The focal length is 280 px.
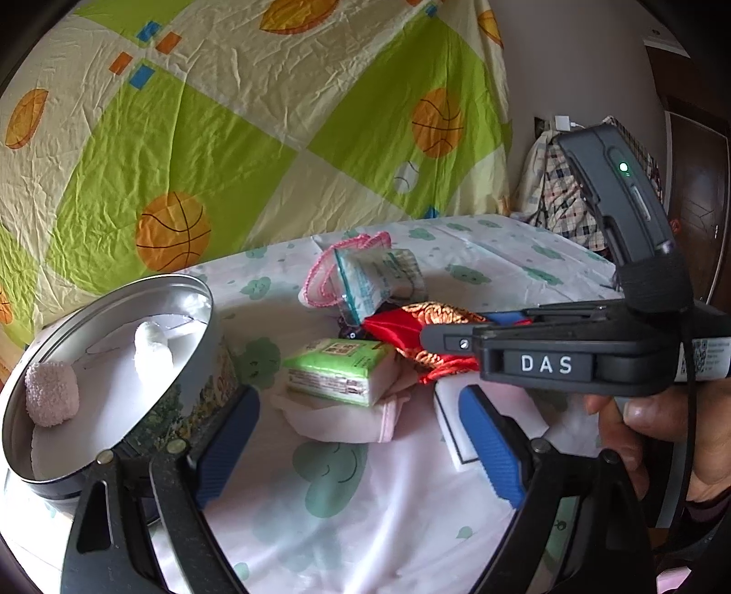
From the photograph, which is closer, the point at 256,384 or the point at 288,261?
the point at 256,384

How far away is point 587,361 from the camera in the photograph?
0.07 meters

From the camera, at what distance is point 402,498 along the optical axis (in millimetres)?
125

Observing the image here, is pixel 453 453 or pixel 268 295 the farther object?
pixel 268 295

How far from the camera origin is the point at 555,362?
7.5cm

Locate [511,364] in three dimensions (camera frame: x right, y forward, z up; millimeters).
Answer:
(55, 88, -19)

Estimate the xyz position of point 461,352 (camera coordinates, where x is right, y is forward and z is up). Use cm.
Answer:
(5.3, 13.6, -2.0)

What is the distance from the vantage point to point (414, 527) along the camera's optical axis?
0.11 metres

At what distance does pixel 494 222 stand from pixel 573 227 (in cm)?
28.4

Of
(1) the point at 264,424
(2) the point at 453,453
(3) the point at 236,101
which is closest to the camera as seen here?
(2) the point at 453,453

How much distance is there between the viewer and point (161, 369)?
0.630 feet

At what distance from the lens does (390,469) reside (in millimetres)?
141

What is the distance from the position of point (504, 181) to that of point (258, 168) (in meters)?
0.53

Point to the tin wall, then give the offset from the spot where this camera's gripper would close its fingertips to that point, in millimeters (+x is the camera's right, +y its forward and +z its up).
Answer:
(183, 411), offset (-95, -7, -19)

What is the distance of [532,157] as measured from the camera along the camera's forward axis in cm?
55.2

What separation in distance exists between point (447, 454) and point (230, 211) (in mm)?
460

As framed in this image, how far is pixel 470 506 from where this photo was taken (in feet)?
0.37

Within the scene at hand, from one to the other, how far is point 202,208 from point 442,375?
435 millimetres

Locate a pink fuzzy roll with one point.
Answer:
(50, 398)
